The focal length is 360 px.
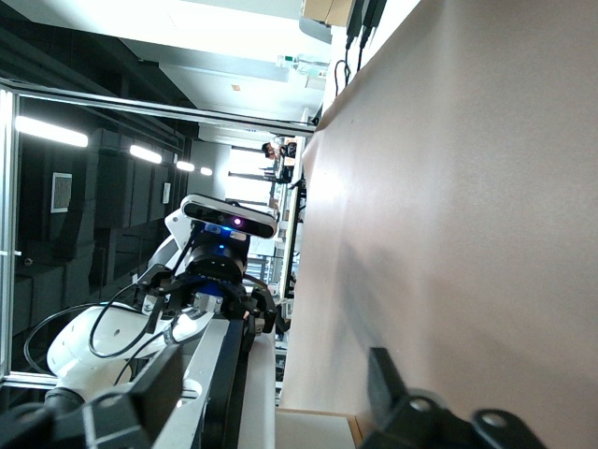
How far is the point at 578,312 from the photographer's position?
162 millimetres

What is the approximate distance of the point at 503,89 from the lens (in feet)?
0.795

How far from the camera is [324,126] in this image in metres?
1.215

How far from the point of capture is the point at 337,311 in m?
0.666

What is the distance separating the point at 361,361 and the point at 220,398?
0.846ft

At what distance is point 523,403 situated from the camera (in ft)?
0.616

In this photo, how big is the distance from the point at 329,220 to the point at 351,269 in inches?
11.92

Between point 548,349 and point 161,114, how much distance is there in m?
1.456

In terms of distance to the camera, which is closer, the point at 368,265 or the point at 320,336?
the point at 368,265

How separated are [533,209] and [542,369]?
0.274 feet

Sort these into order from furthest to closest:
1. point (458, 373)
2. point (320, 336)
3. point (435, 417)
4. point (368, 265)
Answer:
point (320, 336) → point (368, 265) → point (458, 373) → point (435, 417)

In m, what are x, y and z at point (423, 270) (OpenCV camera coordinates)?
(0.112, 0.041, 0.331)

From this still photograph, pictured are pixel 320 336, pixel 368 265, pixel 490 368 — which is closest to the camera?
pixel 490 368

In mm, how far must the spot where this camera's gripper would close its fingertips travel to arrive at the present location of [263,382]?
185

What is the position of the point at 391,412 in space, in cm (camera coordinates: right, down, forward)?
(2.8, 5.8, 11.2)

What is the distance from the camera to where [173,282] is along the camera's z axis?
0.429 m

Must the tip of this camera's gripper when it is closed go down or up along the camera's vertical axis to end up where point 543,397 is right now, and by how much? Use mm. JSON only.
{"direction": "down", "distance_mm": 24}

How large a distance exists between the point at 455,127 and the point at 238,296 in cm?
28.6

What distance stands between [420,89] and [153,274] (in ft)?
1.224

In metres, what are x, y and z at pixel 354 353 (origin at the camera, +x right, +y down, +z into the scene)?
(0.077, 0.183, 0.520)

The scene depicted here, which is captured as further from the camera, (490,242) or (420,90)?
(420,90)

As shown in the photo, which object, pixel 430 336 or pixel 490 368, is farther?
pixel 430 336

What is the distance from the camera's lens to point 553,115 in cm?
19.3

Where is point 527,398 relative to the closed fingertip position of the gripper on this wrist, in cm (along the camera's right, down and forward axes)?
(12.8, 2.9, 2.2)

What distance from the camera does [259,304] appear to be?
446mm

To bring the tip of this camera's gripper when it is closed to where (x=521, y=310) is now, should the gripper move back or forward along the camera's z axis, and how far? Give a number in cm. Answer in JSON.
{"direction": "forward", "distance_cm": 3.5}

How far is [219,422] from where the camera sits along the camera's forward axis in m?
0.255
